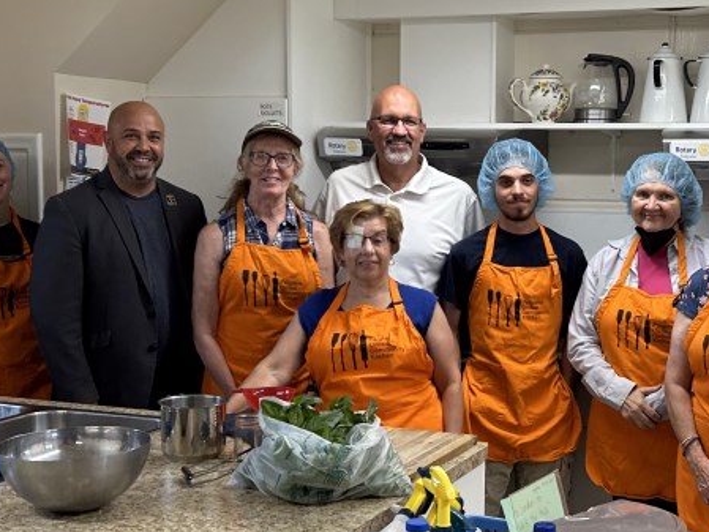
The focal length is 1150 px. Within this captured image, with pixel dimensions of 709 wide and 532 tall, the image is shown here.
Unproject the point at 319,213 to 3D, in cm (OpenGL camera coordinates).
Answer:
(-11, 17, -374)

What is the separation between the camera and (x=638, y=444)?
3107 mm

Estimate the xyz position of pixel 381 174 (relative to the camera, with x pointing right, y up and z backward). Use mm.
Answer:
(88, 288, -3660)

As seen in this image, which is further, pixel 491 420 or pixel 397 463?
pixel 491 420

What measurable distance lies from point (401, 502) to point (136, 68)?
8.29ft

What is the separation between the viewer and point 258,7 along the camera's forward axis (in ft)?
13.4

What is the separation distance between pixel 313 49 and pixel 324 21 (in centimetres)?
14

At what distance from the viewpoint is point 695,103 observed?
146 inches

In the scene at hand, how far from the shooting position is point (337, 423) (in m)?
2.09

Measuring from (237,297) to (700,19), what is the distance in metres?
1.87

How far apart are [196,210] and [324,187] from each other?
53 centimetres

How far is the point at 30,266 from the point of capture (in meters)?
3.63

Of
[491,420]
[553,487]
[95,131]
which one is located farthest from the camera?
[95,131]

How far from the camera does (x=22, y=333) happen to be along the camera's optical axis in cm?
365

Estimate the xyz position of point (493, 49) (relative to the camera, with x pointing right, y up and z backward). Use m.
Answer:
(0.49, 0.75, -4.01)

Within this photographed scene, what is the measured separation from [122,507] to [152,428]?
0.60 metres

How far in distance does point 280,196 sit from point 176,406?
3.84 ft

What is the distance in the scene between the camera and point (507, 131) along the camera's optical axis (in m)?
3.93

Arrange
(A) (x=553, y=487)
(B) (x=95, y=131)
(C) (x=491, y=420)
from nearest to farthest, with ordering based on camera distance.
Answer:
(A) (x=553, y=487), (C) (x=491, y=420), (B) (x=95, y=131)

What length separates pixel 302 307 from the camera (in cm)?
306

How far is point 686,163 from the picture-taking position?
342cm

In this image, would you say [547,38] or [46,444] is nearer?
[46,444]

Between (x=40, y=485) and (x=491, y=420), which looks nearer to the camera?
(x=40, y=485)
